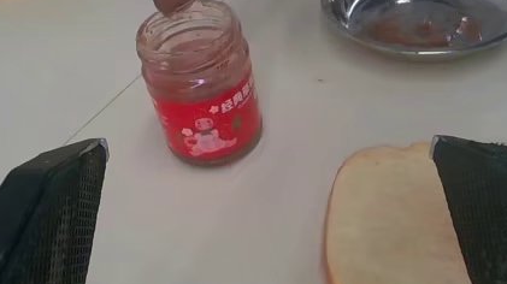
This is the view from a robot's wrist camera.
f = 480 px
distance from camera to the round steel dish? 35.2 centimetres
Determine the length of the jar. 8.4 centimetres
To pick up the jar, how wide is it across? 5.2 centimetres
